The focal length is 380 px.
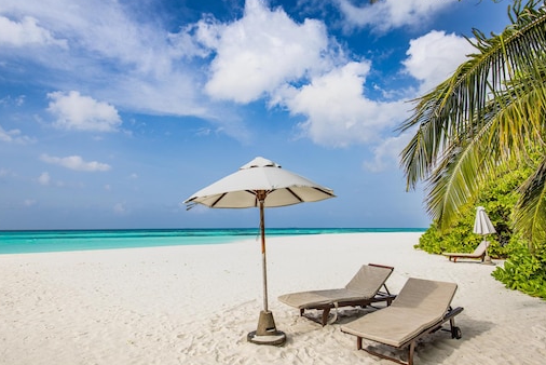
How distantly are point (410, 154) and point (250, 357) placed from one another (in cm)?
312

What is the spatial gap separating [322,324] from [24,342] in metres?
4.17

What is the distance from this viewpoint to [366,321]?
4.78 m

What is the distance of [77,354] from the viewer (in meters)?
4.69

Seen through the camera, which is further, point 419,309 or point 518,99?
point 419,309

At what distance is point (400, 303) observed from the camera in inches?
216

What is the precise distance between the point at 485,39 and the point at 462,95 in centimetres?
55

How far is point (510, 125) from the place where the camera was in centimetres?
353

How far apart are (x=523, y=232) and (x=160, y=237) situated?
46.0 meters

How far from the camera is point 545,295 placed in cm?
704

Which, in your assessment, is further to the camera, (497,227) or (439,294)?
(497,227)

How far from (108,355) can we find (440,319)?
4.10 metres

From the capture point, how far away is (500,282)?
923 cm

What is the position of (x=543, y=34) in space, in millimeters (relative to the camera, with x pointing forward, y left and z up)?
(3648, -2502, 1378)

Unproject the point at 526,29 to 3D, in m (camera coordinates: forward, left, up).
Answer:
(3.69, -2.37, 1.44)

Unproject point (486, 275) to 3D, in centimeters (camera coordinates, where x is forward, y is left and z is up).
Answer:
(1027, -554, -243)

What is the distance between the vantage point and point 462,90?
4.00 metres

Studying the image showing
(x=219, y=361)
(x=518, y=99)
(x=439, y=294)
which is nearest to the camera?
(x=518, y=99)

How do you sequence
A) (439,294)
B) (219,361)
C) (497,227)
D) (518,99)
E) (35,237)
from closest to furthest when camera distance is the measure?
1. (518,99)
2. (219,361)
3. (439,294)
4. (497,227)
5. (35,237)

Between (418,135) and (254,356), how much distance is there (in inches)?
129

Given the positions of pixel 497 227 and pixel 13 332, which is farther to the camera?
pixel 497 227

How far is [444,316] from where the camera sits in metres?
4.95

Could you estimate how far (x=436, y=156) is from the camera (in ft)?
14.4
